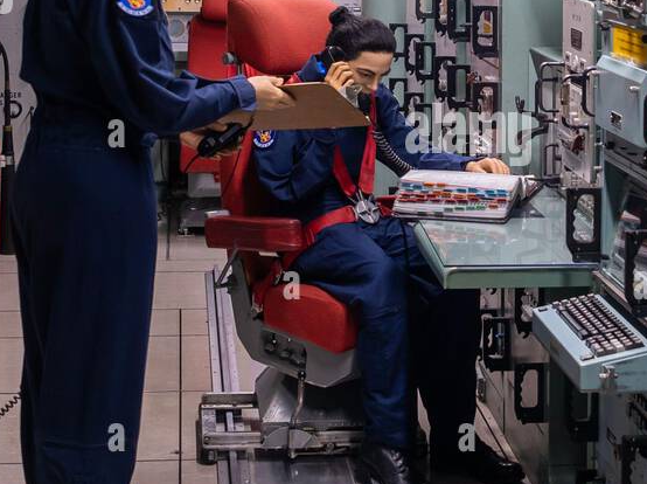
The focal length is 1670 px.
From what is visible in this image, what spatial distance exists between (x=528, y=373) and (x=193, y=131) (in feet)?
6.13

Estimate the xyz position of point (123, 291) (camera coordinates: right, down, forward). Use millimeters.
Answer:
(-422, 104, 3594)

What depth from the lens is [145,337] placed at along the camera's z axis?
3.71 meters

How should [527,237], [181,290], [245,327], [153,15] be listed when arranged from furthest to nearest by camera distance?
[181,290] → [245,327] → [527,237] → [153,15]

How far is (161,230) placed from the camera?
29.8ft

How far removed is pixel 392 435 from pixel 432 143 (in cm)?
175

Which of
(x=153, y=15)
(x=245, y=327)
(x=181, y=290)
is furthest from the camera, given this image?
(x=181, y=290)

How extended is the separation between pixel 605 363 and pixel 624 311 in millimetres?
301

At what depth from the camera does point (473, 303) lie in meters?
5.04

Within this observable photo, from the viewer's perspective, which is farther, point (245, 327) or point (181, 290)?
point (181, 290)

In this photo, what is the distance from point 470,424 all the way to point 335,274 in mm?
655

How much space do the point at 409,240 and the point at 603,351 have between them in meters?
1.41

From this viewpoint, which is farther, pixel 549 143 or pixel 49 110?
pixel 549 143

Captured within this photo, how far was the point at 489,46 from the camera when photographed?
5.54 m

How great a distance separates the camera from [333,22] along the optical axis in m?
4.94

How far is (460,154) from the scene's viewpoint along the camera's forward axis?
5226 mm

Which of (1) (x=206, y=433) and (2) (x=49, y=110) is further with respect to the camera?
(1) (x=206, y=433)

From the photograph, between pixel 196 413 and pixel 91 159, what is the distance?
7.97 feet

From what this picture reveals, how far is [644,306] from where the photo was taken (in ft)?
11.8

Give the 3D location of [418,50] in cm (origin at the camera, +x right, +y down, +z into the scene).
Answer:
(39, -79, 691)

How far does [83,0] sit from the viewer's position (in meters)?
3.48

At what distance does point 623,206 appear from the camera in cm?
395

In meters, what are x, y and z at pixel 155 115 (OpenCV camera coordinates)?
(-0.34, -0.26, 3.47)
